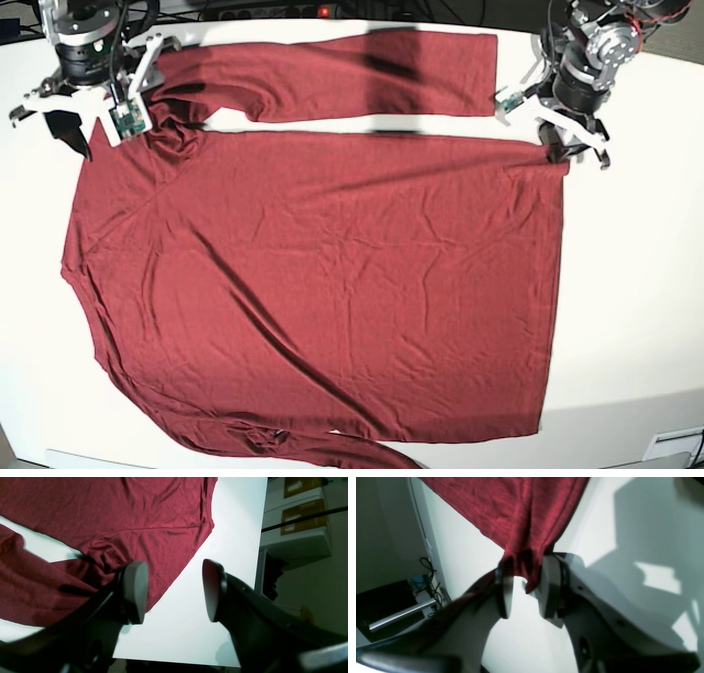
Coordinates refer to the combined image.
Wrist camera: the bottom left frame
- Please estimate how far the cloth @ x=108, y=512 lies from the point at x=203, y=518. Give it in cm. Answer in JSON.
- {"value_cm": 22.6}
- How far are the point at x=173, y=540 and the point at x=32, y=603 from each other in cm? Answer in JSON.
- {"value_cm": 23.8}
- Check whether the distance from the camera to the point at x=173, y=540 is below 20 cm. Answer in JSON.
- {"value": false}
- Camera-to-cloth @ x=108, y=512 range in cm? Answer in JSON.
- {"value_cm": 22.9}
